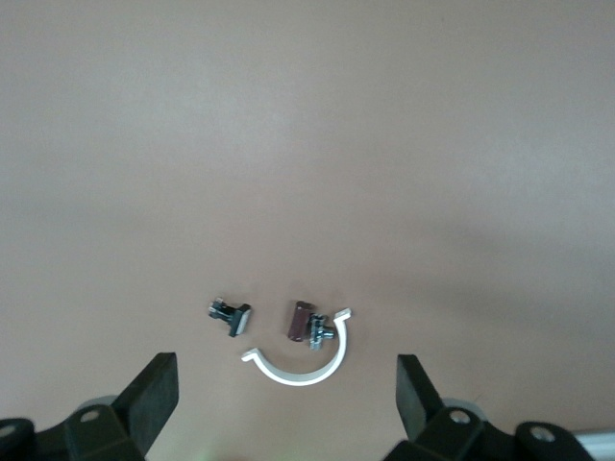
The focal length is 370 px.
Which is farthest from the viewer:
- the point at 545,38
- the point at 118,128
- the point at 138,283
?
the point at 138,283

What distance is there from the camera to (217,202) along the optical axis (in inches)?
23.74

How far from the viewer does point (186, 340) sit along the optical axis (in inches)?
25.69

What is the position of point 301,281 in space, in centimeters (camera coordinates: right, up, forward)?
(-1.5, -7.8, 61.6)

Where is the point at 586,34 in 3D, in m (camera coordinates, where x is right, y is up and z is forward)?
(0.386, 0.281, 0.518)

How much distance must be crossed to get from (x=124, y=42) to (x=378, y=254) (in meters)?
0.52

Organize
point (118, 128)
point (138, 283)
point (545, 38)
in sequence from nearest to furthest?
point (545, 38), point (118, 128), point (138, 283)

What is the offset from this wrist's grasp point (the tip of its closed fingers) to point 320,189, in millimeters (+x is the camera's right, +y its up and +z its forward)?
(26, 133, 422)

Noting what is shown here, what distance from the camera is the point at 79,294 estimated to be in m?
0.65

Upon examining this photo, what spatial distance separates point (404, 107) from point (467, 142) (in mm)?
109

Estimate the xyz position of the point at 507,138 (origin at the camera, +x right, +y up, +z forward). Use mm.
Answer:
(294, 143, 550)

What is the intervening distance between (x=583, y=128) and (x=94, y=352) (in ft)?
2.90

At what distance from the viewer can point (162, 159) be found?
0.60 metres

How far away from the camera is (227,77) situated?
566 millimetres

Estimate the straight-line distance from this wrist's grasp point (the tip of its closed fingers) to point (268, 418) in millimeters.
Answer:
574

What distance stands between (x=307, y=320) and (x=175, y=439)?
359 millimetres

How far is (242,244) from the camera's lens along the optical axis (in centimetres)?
61.3

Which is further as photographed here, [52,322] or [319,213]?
[52,322]

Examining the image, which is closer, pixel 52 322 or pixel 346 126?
pixel 346 126

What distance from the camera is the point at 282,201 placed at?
1.951 ft

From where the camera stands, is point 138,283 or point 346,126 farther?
point 138,283

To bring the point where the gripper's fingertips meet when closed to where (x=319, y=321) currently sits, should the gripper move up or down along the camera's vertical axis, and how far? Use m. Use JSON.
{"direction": "down", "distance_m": 0.079}

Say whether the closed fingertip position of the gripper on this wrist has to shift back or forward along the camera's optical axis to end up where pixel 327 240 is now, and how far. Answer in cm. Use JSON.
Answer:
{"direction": "forward", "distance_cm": 43.6}

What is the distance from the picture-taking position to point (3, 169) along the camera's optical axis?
0.62 m

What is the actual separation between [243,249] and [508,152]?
43.7 cm

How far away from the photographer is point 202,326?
0.65m

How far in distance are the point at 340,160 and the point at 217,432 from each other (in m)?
0.54
